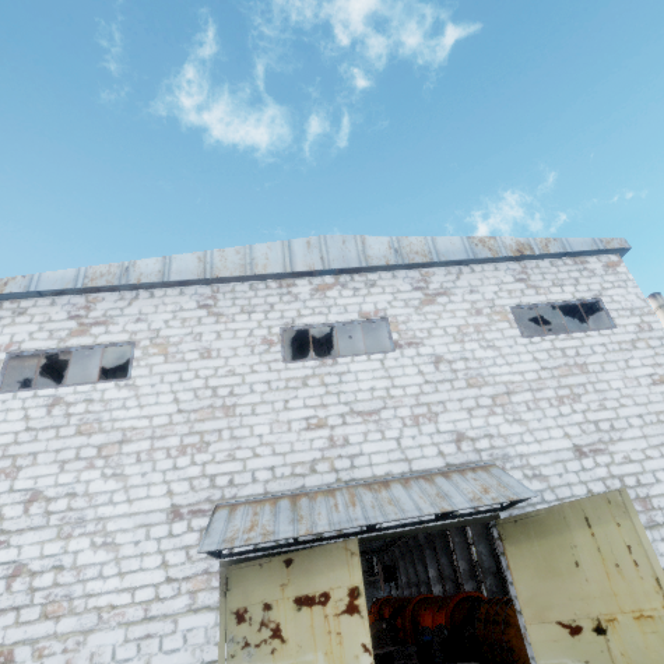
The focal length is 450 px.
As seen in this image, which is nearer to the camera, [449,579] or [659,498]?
[659,498]

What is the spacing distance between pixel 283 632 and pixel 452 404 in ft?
18.7

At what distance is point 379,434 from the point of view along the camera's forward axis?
34.5 feet

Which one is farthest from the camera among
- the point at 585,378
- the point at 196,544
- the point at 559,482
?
the point at 585,378

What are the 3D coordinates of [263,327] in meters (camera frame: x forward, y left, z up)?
(11.79, 1.75, 0.15)

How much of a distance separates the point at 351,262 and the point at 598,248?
7751 millimetres

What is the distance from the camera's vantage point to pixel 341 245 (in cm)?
1286

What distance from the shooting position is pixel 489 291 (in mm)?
12591

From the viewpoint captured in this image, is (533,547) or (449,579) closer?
(533,547)

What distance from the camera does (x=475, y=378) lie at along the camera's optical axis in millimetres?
11263

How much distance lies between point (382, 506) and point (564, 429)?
16.8ft

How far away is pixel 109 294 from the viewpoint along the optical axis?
479 inches

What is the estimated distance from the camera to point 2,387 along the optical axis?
10.9 meters

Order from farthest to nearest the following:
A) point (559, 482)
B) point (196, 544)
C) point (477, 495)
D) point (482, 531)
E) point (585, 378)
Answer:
1. point (482, 531)
2. point (585, 378)
3. point (559, 482)
4. point (196, 544)
5. point (477, 495)

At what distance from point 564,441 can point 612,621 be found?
146 inches

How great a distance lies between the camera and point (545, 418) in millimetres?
10790

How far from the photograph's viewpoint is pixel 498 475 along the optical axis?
9.45m

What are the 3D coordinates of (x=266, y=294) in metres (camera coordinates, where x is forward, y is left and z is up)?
(12.31, 1.76, 1.07)

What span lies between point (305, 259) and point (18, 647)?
9625mm

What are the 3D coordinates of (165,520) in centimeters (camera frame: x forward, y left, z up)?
(958, 329, -373)

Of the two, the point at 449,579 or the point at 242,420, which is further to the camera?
the point at 449,579

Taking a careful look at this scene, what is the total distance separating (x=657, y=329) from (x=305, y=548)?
36.1 feet

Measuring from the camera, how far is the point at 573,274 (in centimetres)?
1300
